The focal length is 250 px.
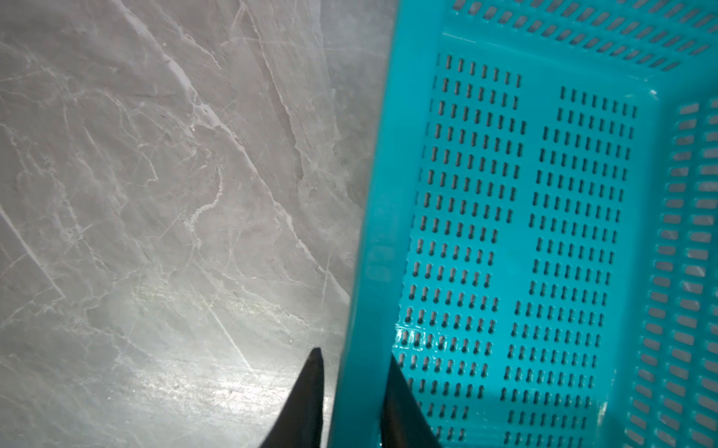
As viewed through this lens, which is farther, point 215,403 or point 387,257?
point 215,403

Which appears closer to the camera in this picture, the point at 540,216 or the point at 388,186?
the point at 388,186

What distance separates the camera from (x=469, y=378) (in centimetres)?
16.6

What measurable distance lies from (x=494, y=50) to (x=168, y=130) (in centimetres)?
21.4

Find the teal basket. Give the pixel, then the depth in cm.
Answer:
[375,202], 7.0 cm

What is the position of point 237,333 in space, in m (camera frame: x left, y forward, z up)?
(0.075, 0.166, -0.072)

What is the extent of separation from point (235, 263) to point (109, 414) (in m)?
0.117

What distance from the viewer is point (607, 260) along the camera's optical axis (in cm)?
17.5

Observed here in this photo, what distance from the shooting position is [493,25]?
0.153 meters

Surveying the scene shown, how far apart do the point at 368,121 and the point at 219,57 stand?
0.335ft

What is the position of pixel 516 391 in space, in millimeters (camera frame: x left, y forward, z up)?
(-113, 172, -112)

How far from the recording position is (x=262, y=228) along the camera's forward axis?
6.53 inches

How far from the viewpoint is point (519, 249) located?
168 millimetres

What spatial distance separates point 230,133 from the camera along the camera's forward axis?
0.162m

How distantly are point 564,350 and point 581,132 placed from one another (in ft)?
0.460

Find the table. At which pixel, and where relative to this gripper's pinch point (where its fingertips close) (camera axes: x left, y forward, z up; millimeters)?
(155, 232), offset (122, 64, 41)

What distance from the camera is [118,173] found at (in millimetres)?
155

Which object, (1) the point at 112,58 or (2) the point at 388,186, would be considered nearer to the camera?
(2) the point at 388,186

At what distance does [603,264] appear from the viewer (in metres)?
0.175
